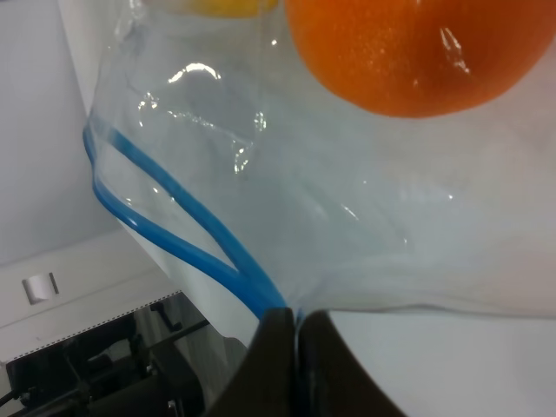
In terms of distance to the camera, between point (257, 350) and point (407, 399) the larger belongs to point (407, 399).
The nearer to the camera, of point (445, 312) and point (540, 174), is point (540, 174).
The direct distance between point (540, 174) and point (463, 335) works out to 92 mm.
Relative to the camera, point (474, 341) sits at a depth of 236 mm.
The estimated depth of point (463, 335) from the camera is 242 mm.
